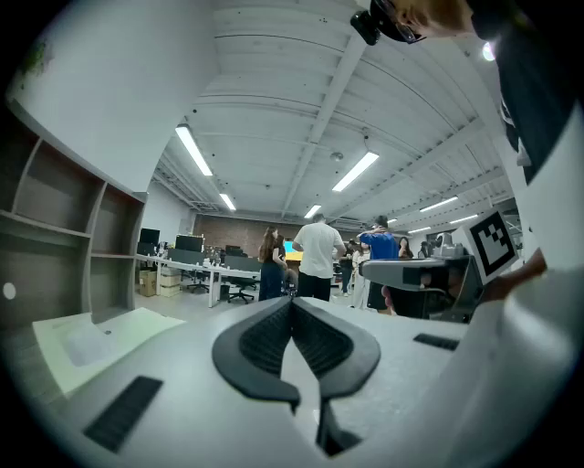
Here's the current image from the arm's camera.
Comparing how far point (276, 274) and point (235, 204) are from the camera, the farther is point (235, 204).
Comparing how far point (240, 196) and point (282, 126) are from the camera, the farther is point (240, 196).
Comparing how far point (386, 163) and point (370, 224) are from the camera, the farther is point (370, 224).
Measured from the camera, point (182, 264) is 2.2 m away.
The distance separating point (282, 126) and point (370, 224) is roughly 4.7 m.
